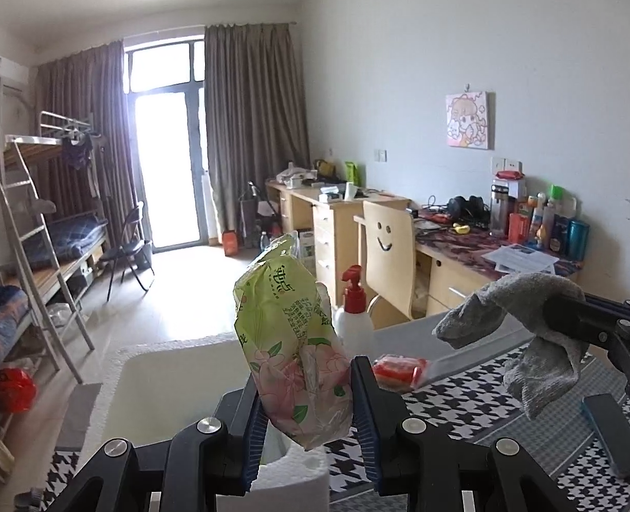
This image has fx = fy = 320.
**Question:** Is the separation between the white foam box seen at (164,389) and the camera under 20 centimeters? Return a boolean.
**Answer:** False

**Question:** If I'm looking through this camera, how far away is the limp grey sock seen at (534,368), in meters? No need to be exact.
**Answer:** Roughly 0.12 meters.

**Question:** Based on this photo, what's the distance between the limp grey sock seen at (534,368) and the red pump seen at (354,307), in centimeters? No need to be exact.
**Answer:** Roughly 24 centimeters.

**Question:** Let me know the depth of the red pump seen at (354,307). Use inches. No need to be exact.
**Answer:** Roughly 14 inches.

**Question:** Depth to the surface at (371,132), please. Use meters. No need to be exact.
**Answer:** Roughly 2.34 meters.

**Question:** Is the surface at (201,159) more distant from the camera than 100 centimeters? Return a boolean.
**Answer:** True

